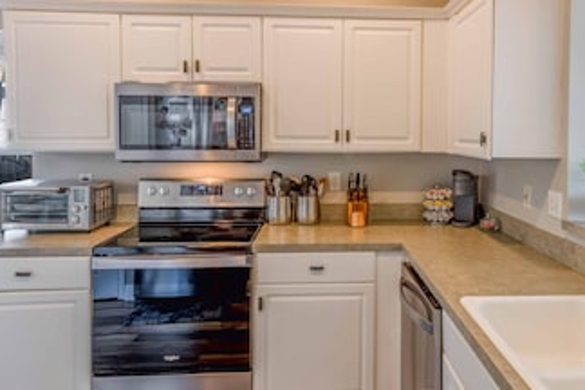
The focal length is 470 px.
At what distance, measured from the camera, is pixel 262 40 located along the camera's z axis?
8.62 feet

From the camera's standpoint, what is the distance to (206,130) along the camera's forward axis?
267cm

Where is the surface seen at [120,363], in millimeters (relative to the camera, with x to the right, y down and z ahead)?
(-807, 791, 2499)

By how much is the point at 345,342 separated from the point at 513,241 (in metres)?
1.01

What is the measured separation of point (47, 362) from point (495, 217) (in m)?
2.42

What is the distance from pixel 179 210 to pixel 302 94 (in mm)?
1000

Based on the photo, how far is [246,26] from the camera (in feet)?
8.60

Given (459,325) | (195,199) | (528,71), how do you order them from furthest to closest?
(195,199) > (528,71) > (459,325)

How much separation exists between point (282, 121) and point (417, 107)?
31.7 inches

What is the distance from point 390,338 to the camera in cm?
247

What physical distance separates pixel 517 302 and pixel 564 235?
62 cm

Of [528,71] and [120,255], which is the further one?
[120,255]

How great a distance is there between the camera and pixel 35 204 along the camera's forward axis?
2647mm

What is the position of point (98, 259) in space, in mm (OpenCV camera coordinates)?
(-910, 284, 2434)

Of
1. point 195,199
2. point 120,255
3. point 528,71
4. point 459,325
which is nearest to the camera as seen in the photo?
point 459,325

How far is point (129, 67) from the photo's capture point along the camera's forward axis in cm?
268

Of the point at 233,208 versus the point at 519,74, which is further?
the point at 233,208

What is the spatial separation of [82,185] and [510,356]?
2.32 meters

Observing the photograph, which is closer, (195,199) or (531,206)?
(531,206)

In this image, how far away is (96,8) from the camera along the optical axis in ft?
8.61

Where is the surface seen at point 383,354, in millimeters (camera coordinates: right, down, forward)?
(491, 806, 2485)

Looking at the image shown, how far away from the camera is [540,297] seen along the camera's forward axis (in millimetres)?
1556

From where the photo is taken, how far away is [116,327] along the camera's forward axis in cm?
247
